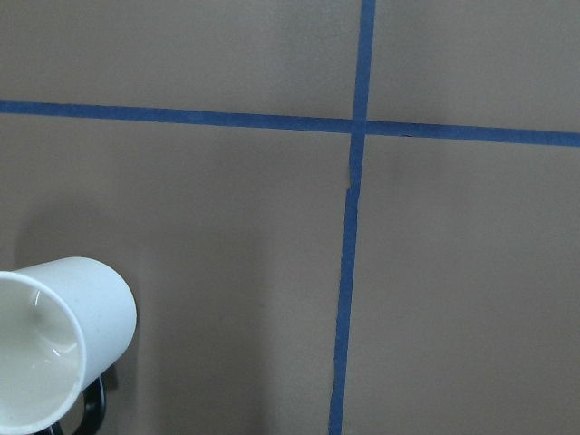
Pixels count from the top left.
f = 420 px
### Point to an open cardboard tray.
I can't spot any open cardboard tray.

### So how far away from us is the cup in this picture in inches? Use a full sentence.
The distance between the lens and the cup is 12.8 inches.

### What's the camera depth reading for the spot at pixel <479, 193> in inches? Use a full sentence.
In camera coordinates, the spot at pixel <479, 193> has a depth of 12.0 inches.

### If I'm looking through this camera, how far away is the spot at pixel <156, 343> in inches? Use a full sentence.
The spot at pixel <156, 343> lies at roughly 12.7 inches from the camera.

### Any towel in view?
No

